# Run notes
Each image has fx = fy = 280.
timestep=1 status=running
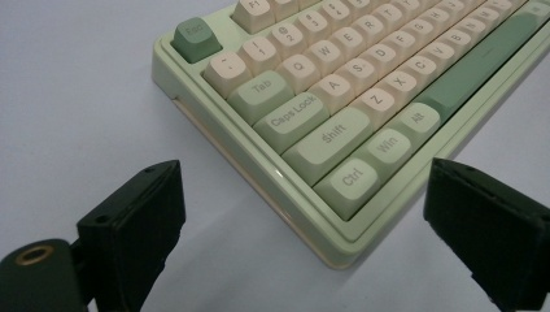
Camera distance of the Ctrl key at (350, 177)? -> Approx. 112 mm
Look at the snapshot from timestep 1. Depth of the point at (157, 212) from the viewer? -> Approx. 74 mm
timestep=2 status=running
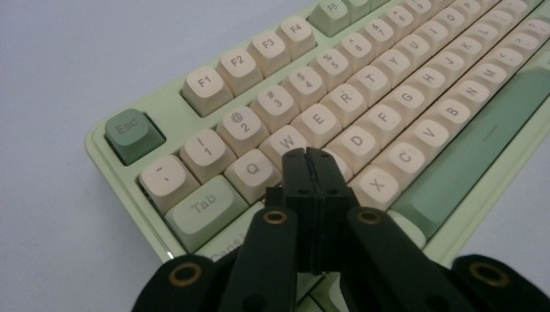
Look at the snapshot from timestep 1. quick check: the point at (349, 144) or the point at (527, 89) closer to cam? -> The point at (349, 144)
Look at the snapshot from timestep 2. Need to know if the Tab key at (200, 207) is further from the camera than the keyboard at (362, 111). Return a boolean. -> False
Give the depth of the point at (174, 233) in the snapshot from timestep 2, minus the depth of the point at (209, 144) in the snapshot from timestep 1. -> -42 mm
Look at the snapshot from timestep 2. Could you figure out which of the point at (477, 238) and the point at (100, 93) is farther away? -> The point at (100, 93)
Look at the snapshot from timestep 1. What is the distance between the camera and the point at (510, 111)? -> Approx. 166 mm
